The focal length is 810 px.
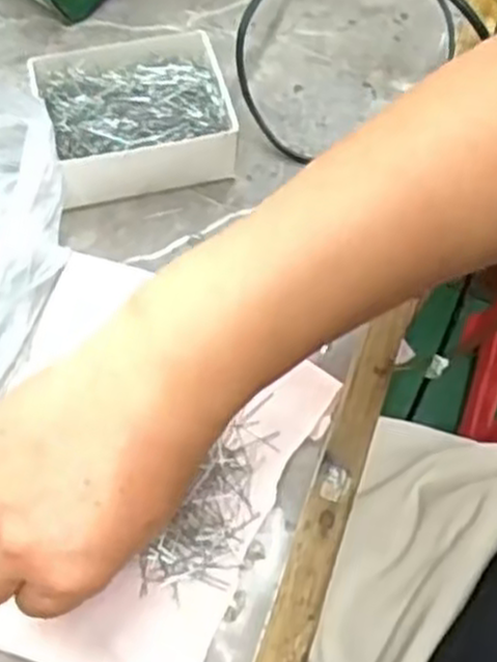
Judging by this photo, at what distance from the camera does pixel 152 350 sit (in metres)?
0.267

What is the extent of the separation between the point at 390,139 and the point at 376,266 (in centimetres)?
4.4

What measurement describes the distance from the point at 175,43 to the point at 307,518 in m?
0.271

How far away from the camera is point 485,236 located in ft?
0.949

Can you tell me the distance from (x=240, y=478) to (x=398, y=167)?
0.163m

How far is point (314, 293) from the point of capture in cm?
27.4

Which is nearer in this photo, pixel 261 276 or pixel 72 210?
pixel 261 276

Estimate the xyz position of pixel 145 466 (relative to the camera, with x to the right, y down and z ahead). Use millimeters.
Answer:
(-34, 45, 268)

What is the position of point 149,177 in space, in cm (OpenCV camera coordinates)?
(-5.3, -8.2, 42.9)

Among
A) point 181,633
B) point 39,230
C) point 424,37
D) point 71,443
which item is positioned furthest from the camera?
point 424,37

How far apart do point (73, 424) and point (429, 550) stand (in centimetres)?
22.3

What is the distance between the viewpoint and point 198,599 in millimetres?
342

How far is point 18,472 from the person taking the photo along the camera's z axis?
0.265 metres

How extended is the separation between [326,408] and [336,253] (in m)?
0.129

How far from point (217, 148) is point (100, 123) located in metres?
0.062

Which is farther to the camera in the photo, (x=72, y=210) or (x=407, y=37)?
(x=407, y=37)

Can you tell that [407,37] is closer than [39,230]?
No

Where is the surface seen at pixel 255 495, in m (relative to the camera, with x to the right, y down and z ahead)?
(0.003, 0.074, 0.367)

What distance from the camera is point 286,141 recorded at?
0.465m

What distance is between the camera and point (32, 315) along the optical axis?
0.404 metres

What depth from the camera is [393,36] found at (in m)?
0.510

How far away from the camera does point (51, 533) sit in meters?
0.261

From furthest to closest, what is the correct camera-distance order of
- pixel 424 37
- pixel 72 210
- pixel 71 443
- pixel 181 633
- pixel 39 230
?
pixel 424 37, pixel 72 210, pixel 39 230, pixel 181 633, pixel 71 443
